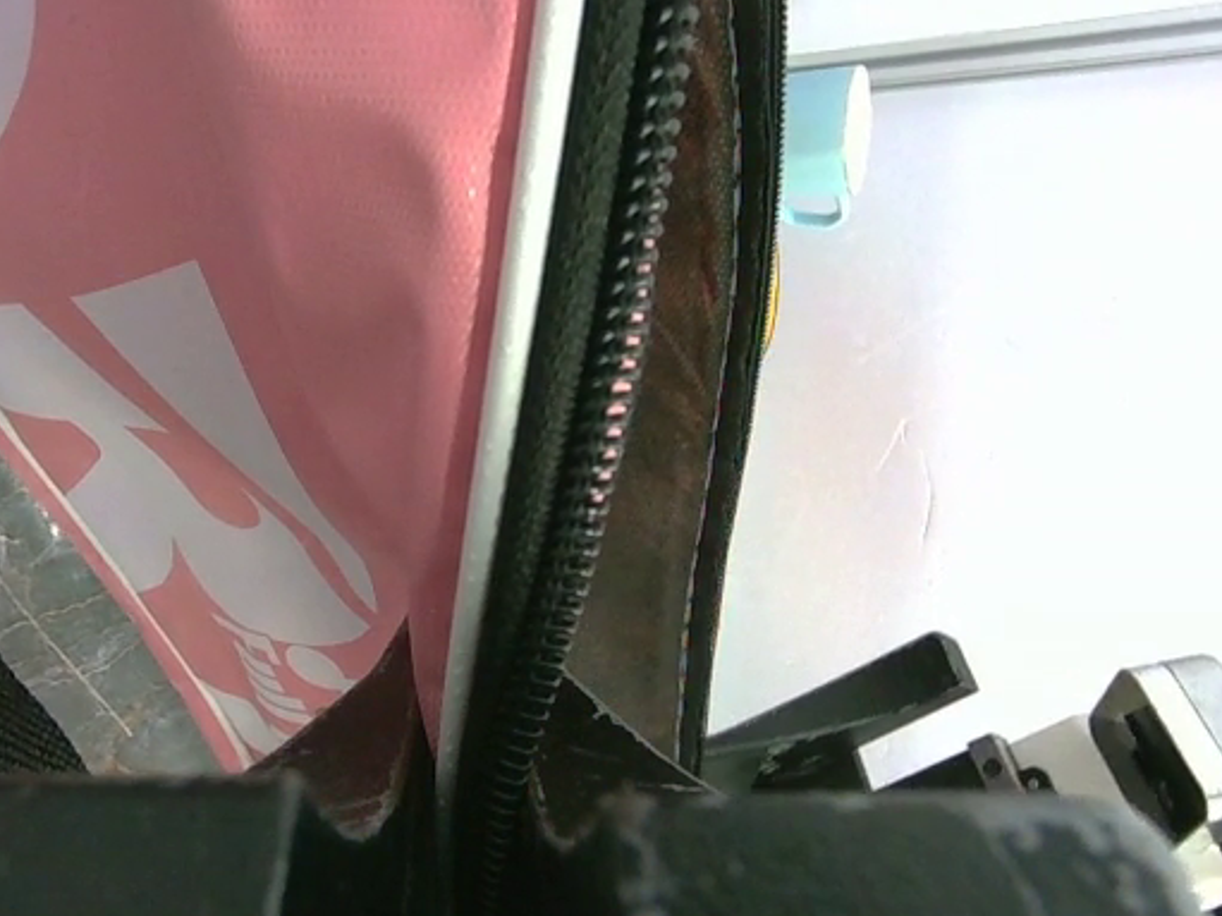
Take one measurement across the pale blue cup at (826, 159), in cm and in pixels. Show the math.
Actual size ≈ 11.3 cm
Edges: (824, 228), (830, 68)
Apparent size = sqrt((830 - 824)^2 + (228 - 68)^2) = 160 px
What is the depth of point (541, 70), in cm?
6.5
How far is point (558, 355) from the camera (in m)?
0.07
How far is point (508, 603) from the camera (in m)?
0.08
